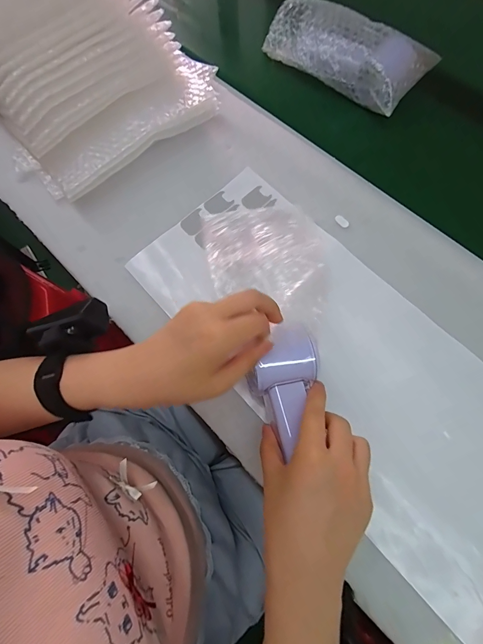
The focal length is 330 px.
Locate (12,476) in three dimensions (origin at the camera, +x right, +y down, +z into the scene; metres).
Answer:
(-0.138, 0.092, 0.198)

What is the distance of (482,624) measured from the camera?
0.840 ft

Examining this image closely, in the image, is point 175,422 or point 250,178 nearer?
point 250,178

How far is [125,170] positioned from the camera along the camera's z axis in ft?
1.28

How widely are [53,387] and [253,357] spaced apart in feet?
0.55

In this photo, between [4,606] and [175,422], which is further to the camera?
[175,422]

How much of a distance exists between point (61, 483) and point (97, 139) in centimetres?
35.8

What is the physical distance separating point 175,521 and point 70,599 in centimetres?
17.1

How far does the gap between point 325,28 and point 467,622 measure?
62.1cm

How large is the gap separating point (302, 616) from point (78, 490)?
16.8cm

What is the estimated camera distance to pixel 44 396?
10.70 inches

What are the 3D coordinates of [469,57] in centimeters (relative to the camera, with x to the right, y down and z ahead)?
(38.9, -45.2, 55.8)

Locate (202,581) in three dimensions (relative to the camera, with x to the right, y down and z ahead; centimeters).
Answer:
(-4.4, 28.5, 37.2)

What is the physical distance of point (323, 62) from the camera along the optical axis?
1.378ft

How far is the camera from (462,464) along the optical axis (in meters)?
0.31

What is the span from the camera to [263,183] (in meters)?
0.40

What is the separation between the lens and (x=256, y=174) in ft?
1.32

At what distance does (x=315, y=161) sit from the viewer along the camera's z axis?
412 mm

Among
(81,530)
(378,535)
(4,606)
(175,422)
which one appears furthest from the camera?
(175,422)

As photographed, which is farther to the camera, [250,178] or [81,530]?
[250,178]

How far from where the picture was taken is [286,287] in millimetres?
309

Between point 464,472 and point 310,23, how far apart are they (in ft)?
1.79

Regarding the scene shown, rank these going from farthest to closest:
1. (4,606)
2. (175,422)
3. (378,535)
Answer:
(175,422)
(378,535)
(4,606)
